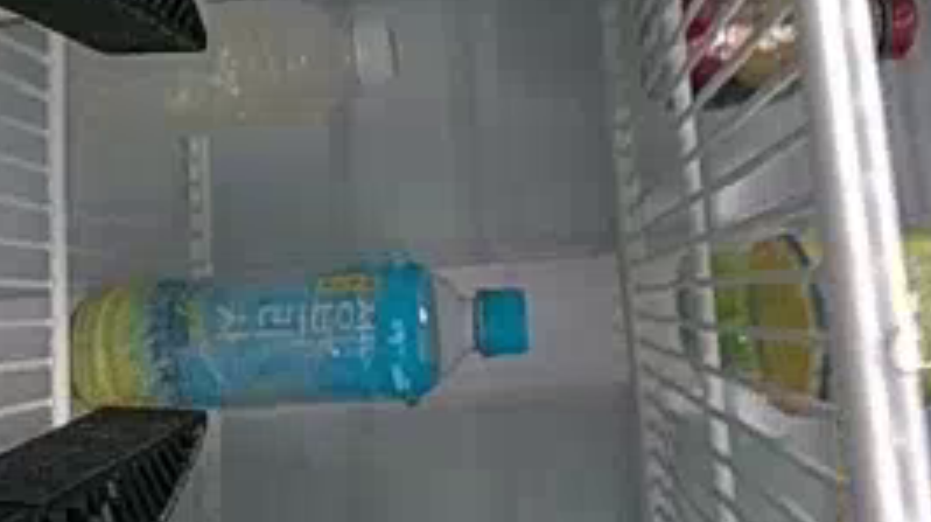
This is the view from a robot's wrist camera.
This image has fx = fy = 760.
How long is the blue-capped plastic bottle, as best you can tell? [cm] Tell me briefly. Physically, the blue-capped plastic bottle is about 20.1 cm in length.
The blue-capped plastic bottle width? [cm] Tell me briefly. To grasp the blue-capped plastic bottle, the gripper must open about 5.0 cm.
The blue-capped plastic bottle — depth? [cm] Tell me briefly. Relative to the camera, the blue-capped plastic bottle sits at a depth of 32.1 cm.
